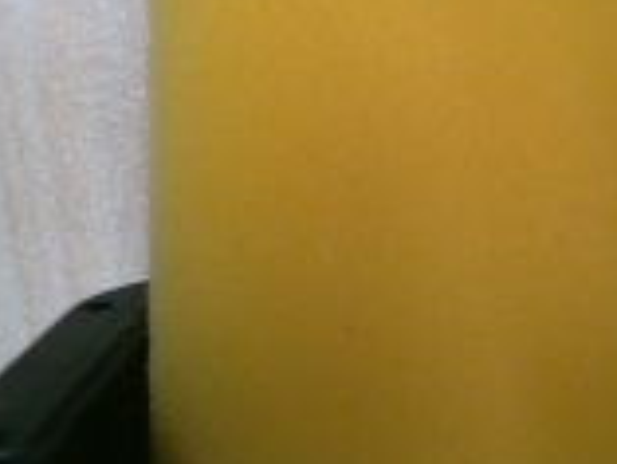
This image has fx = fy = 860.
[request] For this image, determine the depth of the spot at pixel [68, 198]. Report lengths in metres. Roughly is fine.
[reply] ~0.11 metres
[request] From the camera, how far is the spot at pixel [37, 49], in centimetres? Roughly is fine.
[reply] ~11 centimetres
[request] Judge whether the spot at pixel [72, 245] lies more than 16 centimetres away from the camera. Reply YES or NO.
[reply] NO
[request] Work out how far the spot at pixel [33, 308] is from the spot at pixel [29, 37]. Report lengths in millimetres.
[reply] ~34 millimetres
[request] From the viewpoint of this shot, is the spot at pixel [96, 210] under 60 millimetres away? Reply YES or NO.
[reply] NO
